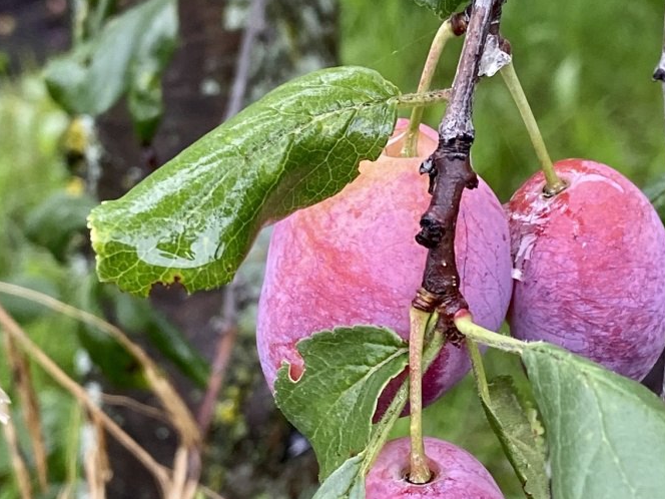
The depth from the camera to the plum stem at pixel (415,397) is 23 centimetres.
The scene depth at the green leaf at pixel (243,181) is 22 centimetres.
